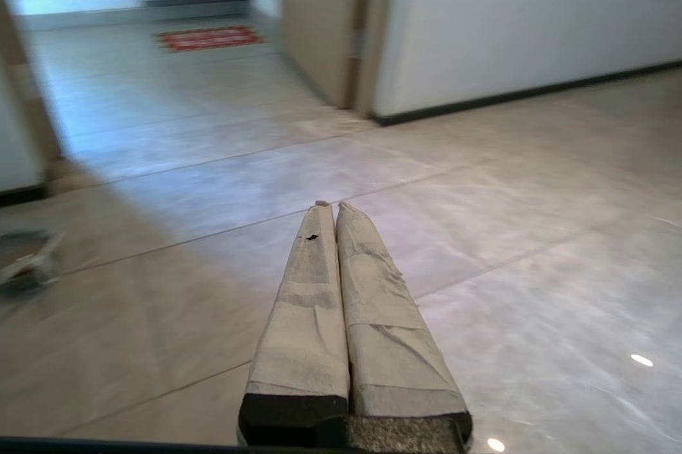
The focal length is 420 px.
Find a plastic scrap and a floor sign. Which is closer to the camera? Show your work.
Plastic scrap: at (9, 262), depth ≈ 92.9 cm
Floor sign: at (210, 37), depth ≈ 257.9 cm
Compare the depths: 92.9 < 257.9
Closer: plastic scrap
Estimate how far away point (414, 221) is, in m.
1.221
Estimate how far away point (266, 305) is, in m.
0.965
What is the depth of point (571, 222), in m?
1.239
